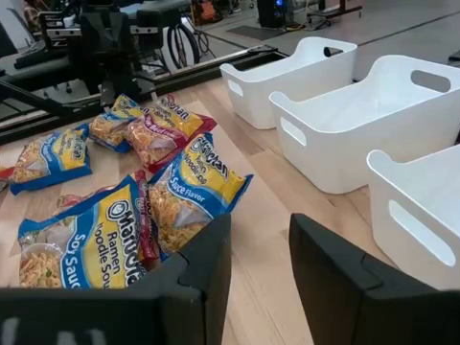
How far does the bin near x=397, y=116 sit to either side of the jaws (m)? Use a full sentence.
The off-center distance of the bin near x=397, y=116 from the gripper centerline is 0.150 metres to the right.
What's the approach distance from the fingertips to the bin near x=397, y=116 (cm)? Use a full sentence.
Depth-wise, along the approach, the bin near x=397, y=116 lies in front of the fingers by 20.2 centimetres.
